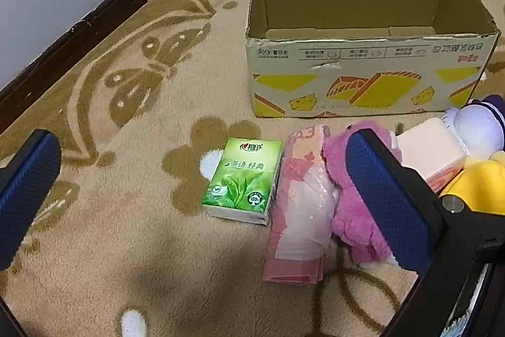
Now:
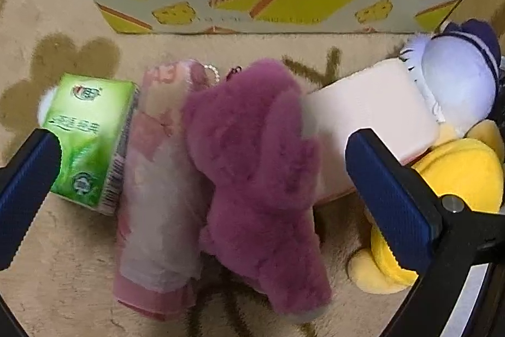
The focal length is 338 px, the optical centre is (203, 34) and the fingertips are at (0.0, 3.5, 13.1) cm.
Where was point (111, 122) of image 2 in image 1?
[271, 163]
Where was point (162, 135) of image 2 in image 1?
[308, 166]
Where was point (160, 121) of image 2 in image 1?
[306, 159]
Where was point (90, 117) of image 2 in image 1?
[257, 160]
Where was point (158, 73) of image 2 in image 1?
[300, 134]
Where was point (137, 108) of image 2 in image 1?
[285, 156]
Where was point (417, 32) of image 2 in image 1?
[451, 107]
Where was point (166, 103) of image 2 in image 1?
[309, 148]
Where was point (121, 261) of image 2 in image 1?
[276, 248]
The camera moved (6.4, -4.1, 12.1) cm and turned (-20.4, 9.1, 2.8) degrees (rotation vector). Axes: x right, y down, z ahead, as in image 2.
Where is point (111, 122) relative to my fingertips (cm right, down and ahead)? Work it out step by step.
Same point in image 1: (271, 163)
Lens distortion: too large to triangulate
Depth: about 17.1 cm
Right of the camera: about -4.9 cm
Down from the camera: about 4.7 cm
From the fingertips = (right, down, depth) - fingertips = (-4.9, 4.7, 17.1) - (0.0, 3.5, 13.1) = (-4.9, 1.2, 4.0) cm
Is that point where the fingertips would close? no
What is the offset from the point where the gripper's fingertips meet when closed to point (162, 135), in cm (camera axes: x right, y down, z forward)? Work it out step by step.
Same point in image 1: (308, 166)
Lens distortion: too large to triangulate
Depth: about 15.7 cm
Right of the camera: about -2.0 cm
Down from the camera: about 4.9 cm
From the fingertips = (right, down, depth) - fingertips = (-2.0, 4.9, 15.7) - (0.0, 3.5, 13.1) = (-2.0, 1.4, 2.6) cm
Is that point where the fingertips would close? no
